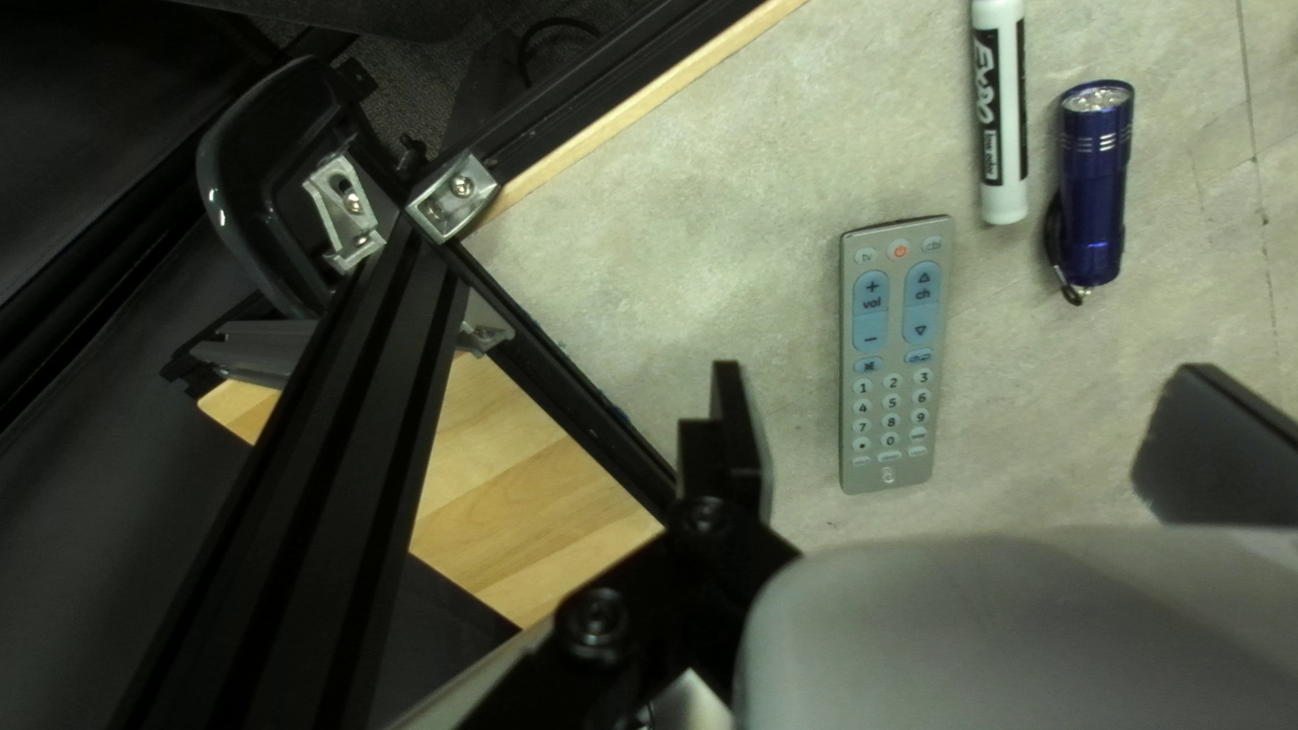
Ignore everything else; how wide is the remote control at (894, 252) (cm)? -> About 5 cm.
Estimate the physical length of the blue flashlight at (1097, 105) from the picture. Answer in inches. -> About 4 in.
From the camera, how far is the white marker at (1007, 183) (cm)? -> About 30 cm.
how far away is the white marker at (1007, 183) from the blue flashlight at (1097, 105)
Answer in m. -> About 0.04 m.
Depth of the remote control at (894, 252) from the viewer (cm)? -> About 31 cm.
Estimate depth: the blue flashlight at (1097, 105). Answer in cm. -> About 28 cm.
